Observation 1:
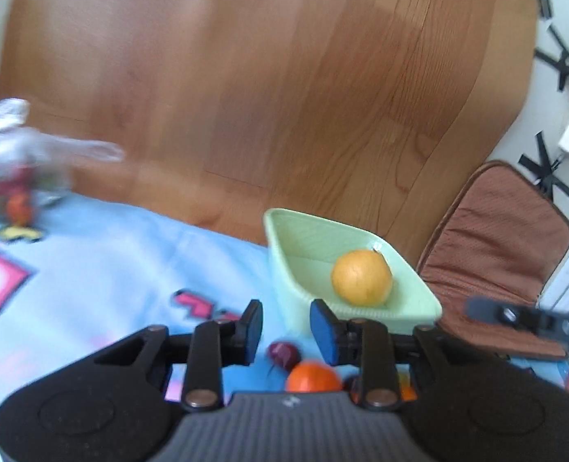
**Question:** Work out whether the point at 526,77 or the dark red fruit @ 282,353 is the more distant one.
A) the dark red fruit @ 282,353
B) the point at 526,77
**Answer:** B)

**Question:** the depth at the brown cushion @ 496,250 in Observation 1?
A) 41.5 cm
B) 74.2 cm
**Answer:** A)

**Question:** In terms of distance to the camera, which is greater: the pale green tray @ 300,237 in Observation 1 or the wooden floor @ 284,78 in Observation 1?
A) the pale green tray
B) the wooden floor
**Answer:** A)

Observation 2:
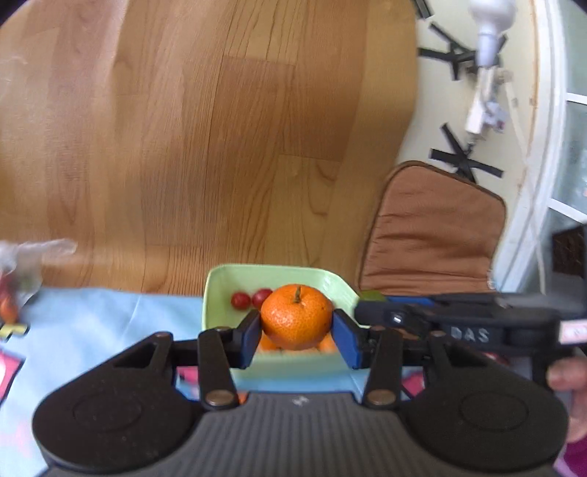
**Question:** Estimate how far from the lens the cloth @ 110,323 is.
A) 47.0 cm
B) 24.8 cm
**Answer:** B)

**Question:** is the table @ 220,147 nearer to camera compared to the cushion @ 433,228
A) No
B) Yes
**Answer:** B)

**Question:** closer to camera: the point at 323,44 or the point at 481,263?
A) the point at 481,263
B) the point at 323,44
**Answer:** B)

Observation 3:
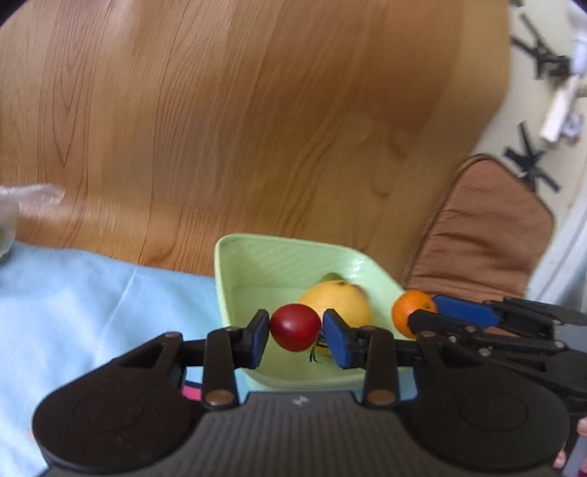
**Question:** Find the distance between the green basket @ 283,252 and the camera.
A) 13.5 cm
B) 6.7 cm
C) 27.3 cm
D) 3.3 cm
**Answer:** C)

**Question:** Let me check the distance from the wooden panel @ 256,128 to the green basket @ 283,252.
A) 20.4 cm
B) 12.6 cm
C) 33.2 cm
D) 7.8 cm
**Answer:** B)

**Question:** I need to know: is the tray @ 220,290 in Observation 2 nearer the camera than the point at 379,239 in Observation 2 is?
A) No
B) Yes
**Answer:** B)

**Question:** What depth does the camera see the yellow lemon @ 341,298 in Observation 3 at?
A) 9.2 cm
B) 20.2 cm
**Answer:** B)

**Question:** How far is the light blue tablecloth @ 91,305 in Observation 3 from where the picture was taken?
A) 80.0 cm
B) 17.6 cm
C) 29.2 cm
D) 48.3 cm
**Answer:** B)

